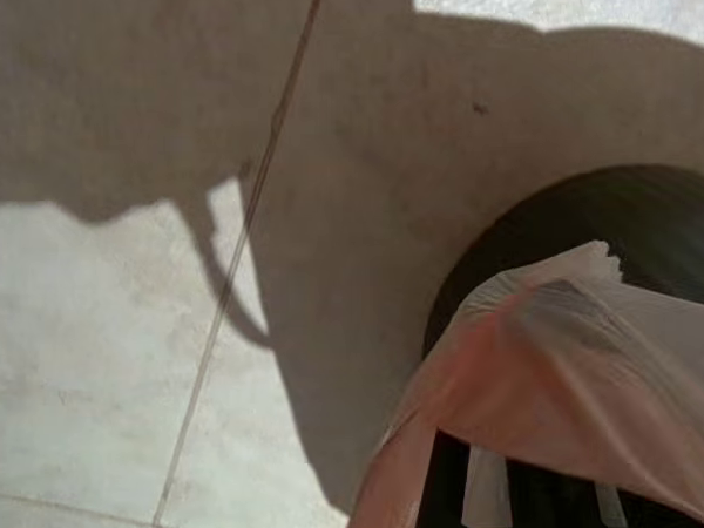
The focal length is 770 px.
Next, the distance between the spot at pixel <212, 36> and the spot at pixel <70, 268>. [centimeters]
=> approx. 11.7 cm
Say the depth of the spot at pixel <87, 487>. [centimeters]
=> approx. 38.8 cm
Estimate, in the real 3D scene, the distance from the spot at pixel <170, 316> to the spot at pixel <439, 205>. [centimeters]
=> approx. 13.1 cm
